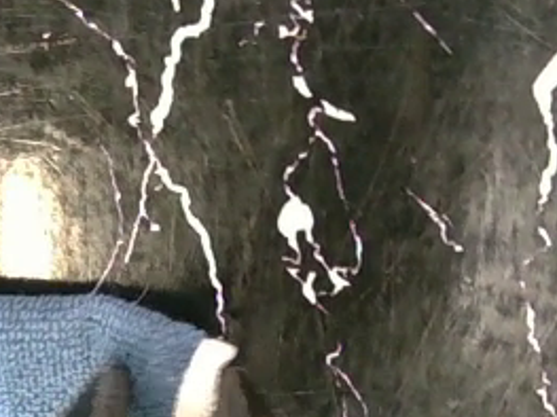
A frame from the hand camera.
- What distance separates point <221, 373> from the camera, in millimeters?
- 139 millimeters
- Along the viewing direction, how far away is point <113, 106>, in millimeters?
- 141 millimeters
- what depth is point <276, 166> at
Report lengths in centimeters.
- 14.2 centimeters
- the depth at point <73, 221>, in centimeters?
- 14.5 centimeters
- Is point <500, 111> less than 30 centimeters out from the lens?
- Yes
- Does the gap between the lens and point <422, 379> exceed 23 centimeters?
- No
